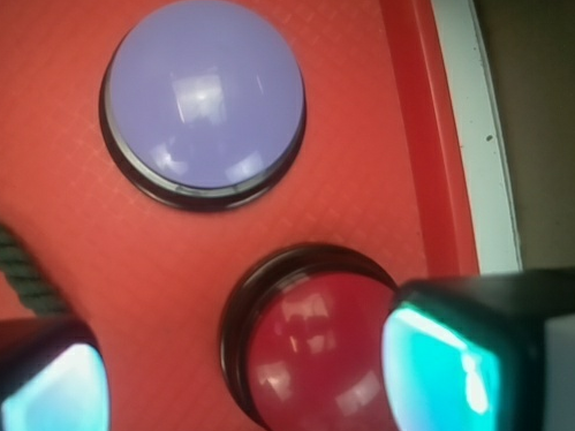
Looking through the camera, the red button at (317, 362) is about 5.6 inches away.
The front-to-back separation from pixel (214, 50) back to pixel (418, 188) is 2.4 inches.
In camera coordinates, the blue button at (204, 95) has a depth of 5.2 inches.
distance from the blue button at (204, 95) to pixel (418, 188) is roughly 4.6 inches
